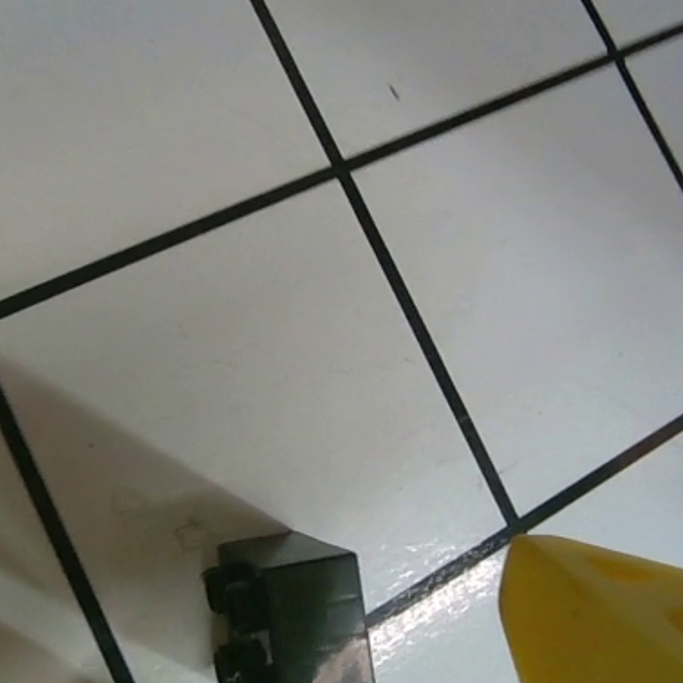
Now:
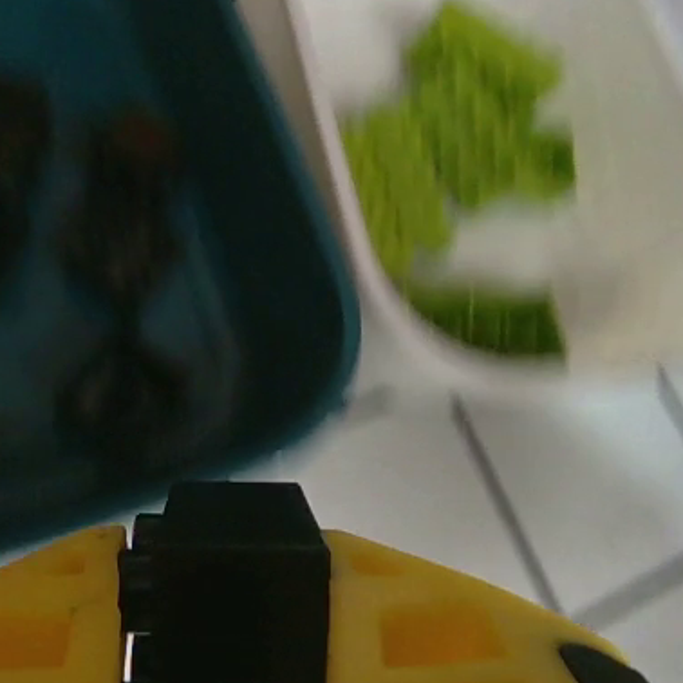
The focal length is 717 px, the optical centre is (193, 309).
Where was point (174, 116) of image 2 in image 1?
out of view
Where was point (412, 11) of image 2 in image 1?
out of view
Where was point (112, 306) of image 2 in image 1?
out of view
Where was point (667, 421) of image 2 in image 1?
out of view
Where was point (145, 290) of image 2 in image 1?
out of view
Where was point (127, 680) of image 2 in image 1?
on the gripper
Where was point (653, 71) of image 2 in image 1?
out of view
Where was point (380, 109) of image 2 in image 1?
out of view
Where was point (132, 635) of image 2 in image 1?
on the gripper
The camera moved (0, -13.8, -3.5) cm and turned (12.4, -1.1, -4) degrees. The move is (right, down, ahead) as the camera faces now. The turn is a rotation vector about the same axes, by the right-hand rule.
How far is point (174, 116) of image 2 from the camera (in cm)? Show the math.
Match in image 1: out of view, so can't triangulate
Depth by eye: about 28.0 cm
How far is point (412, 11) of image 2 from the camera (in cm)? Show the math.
Match in image 1: out of view, so can't triangulate
Depth by eye: about 34.5 cm
